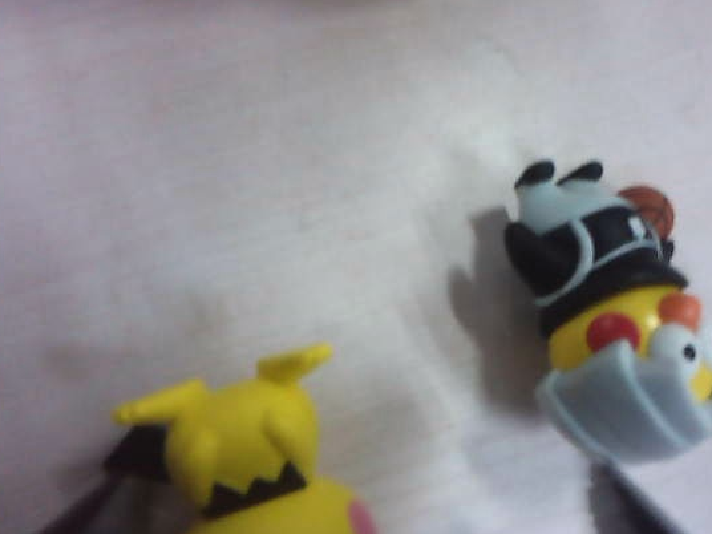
[request] Moving a pointer leftward across the image, is the yellow-and-black doll seen at 255,472 reached after the pale blue doll seen at 621,322?
[reply] yes
[request] Suppose the photo is turned upside down. Does the pale blue doll seen at 621,322 end up nearer the top than the yellow-and-black doll seen at 255,472?
[reply] no
[request] Plotting raw top-origin pixel (x, y) centers on a standard y-up chart, which point sits nearer the chart's bottom, the yellow-and-black doll seen at 255,472 or the pale blue doll seen at 621,322?
[reply] the pale blue doll
[request] From the camera's view, is it untrue that the yellow-and-black doll seen at 255,472 is not to the right of the pale blue doll seen at 621,322?
[reply] no
